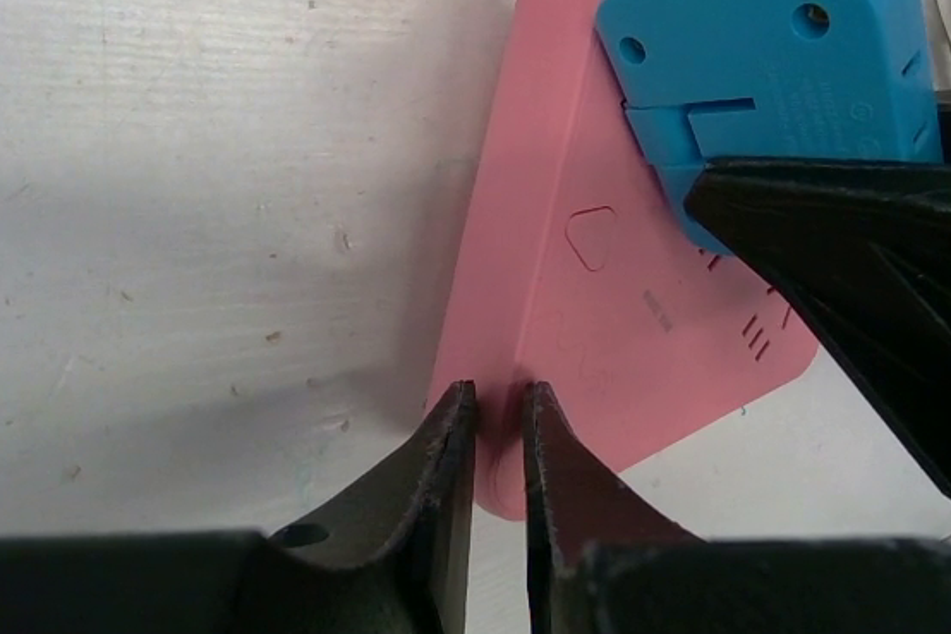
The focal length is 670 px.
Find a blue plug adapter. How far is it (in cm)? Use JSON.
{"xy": [766, 38], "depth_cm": 10.9}
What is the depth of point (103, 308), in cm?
14.3
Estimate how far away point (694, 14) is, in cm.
11.5
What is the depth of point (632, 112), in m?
0.143
